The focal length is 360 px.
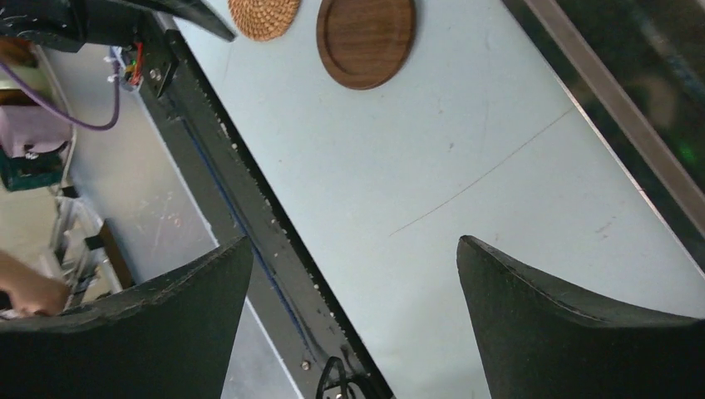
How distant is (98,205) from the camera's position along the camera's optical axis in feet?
2.232

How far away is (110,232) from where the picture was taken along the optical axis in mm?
675

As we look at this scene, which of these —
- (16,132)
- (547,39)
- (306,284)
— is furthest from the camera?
(16,132)

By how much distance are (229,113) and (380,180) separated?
0.212 metres

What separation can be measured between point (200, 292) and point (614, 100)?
0.219 meters

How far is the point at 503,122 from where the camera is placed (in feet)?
0.755

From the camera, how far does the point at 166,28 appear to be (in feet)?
1.393

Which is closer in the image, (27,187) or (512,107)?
(512,107)

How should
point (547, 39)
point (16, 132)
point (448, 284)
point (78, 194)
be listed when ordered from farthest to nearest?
point (78, 194) → point (16, 132) → point (448, 284) → point (547, 39)

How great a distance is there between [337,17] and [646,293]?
278 millimetres

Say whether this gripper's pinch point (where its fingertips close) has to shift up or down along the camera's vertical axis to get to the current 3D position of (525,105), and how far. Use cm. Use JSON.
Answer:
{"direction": "up", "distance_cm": 7.6}

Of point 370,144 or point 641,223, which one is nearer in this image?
point 641,223

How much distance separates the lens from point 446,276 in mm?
280

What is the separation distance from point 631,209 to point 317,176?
23.7 cm

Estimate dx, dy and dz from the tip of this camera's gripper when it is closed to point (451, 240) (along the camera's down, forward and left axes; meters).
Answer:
(0.013, 0.121, -0.073)

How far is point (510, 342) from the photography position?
3.93 inches

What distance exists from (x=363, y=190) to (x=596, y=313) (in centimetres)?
24.5

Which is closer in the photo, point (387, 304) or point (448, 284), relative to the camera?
point (448, 284)

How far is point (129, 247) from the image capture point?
0.636 m

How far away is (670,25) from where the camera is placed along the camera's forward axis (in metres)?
0.175

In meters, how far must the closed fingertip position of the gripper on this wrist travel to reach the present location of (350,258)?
0.188

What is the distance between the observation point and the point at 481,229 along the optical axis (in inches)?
9.99

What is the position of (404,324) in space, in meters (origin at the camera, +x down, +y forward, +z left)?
(0.109, 0.314, -0.043)

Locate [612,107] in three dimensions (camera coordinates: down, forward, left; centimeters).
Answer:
(-5.0, 19.0, -13.8)

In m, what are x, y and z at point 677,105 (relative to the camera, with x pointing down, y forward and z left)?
(-0.049, 0.180, -0.164)

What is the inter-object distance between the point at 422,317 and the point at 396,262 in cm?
5.1

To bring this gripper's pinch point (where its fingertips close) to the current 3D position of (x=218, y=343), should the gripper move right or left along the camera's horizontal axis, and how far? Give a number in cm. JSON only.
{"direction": "left", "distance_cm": 4.3}
